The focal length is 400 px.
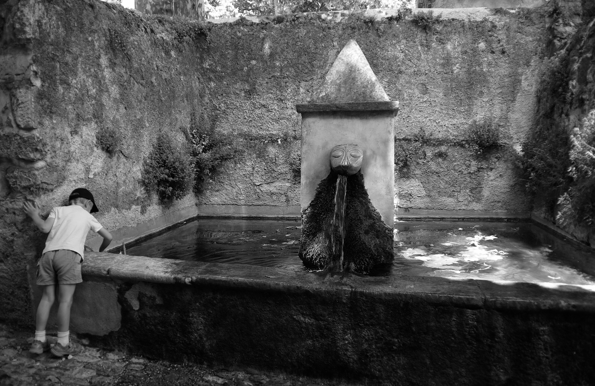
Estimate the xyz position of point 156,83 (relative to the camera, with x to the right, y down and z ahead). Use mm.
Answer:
(-2011, -1573, 5746)

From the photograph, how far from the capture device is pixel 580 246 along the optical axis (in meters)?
4.36

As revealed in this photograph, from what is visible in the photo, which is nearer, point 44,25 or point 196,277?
point 196,277

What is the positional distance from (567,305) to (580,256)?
2714mm

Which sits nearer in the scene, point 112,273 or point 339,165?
point 112,273

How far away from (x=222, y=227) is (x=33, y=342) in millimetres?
3389

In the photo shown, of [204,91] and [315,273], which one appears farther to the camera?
[204,91]

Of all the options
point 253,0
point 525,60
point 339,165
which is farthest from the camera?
point 253,0

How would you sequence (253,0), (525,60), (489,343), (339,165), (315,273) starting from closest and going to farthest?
(489,343), (315,273), (339,165), (525,60), (253,0)

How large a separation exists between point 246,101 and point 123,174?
2756mm

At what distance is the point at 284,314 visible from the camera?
7.29 feet

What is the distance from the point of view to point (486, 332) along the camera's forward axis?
1.96m

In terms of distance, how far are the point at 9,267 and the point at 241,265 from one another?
1732mm

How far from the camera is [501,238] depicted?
491 centimetres

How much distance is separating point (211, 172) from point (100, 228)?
416cm

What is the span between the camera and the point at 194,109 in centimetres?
688

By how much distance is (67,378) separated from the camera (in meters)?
2.29

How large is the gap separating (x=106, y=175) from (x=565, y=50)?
6.39 metres

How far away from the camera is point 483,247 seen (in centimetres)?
446

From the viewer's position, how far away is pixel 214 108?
7.09 m

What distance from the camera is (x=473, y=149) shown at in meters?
6.39

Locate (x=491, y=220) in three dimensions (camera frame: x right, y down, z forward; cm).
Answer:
(303, 43, 626)

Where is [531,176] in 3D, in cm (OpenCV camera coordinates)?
(346, -25, 594)
